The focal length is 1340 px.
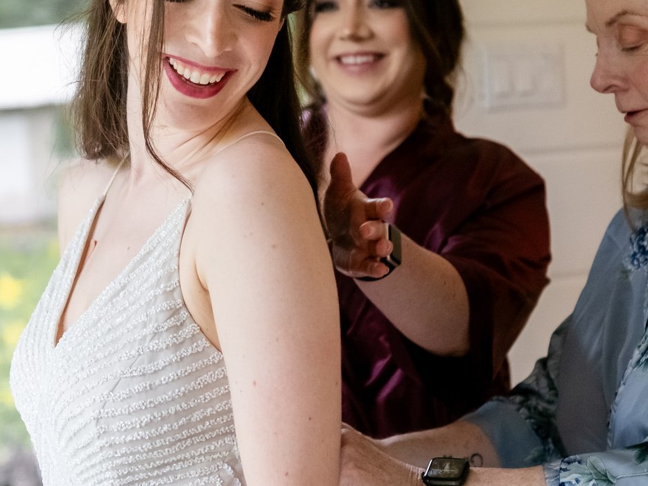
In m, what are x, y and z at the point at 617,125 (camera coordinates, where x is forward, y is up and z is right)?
(2.76, 0.24, 0.59)

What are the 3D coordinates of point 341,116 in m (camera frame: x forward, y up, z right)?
(1.99, 0.19, 0.02)

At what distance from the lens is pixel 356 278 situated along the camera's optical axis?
1630 mm

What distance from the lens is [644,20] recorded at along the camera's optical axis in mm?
1501

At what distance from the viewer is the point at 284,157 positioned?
44.2 inches

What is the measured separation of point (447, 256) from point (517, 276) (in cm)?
10

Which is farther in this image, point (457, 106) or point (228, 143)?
point (457, 106)

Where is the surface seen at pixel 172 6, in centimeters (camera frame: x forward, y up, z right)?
(114, 20, -13)

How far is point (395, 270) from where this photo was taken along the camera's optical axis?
5.46 feet

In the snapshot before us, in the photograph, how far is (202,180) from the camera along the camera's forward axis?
1121mm

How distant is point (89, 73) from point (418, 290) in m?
0.57

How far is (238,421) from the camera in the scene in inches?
42.1

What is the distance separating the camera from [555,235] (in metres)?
2.74

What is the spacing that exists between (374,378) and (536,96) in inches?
40.5

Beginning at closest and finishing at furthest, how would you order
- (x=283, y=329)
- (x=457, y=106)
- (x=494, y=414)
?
1. (x=283, y=329)
2. (x=494, y=414)
3. (x=457, y=106)

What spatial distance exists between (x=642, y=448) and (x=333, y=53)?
32.1 inches

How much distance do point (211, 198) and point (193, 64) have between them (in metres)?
0.12

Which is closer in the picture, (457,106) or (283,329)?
(283,329)

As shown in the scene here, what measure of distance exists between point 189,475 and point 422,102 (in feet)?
3.06

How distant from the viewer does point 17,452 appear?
2697 mm

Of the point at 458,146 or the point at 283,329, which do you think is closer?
the point at 283,329

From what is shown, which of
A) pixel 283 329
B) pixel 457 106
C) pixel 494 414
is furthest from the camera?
pixel 457 106

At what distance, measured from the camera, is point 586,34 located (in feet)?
9.06
